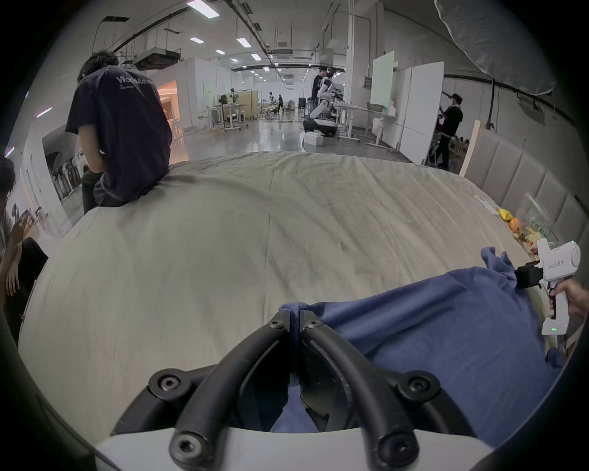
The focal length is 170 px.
* **distance from camera to the point at <336, 295>:** 20.3 cm
* **the point at <326, 123> z-depth:** 305.7 cm
* **further back: the point at <196, 183> or the point at <204, 163>:** the point at <204, 163>
